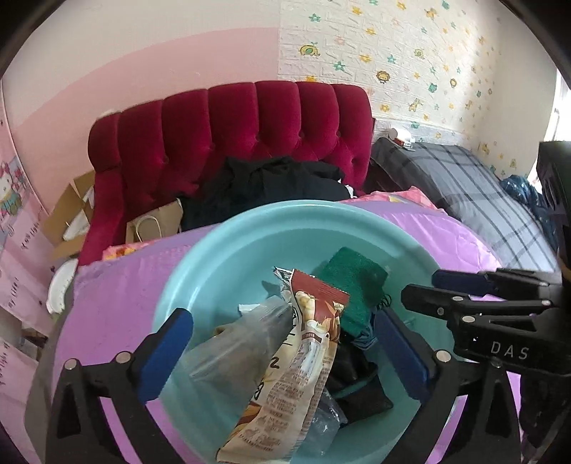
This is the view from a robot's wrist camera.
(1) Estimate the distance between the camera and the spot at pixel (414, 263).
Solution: 8 in
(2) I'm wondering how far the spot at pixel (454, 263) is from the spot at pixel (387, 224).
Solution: 8 in
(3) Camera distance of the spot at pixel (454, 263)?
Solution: 11 in
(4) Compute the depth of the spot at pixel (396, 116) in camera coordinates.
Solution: 39 in
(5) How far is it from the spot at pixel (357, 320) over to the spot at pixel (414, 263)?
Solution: 4 in
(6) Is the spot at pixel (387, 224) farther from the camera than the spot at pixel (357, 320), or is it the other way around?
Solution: the spot at pixel (387, 224)
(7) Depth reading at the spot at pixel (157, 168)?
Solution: 28 in
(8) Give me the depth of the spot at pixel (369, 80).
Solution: 32 in
